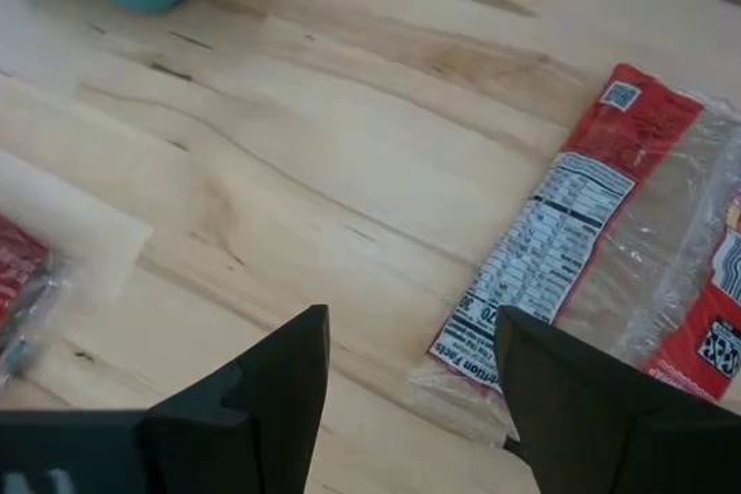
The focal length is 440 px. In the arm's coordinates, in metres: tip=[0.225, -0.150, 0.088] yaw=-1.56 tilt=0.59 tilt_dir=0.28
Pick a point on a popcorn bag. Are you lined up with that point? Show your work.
Popcorn bag: pixel (600, 258)
Where the gripper would land: (432, 333)
Error right in the picture ~ 0.068 m
Error up in the picture ~ 0.028 m
Picture right, in the arm's axes = (cos(yaw), sin(yaw)) = (cos(-1.56), sin(-1.56)) = (0.011, -1.000)
Picture up, in the arm's axes = (-sin(yaw), cos(yaw)) = (1.000, 0.011)
Move = error right * picture right + error up * picture up = 0.068 * (0.011, -1.000) + 0.028 * (1.000, 0.011) = (0.029, -0.068) m
New position = tip + move = (0.225, -0.150) + (0.029, -0.068) = (0.254, -0.218) m
Distance to move = sqrt(0.029**2 + (-0.068)**2) = 0.074 m
Lined up (within 0.02 m)? 0.074 >= 0.02, so no
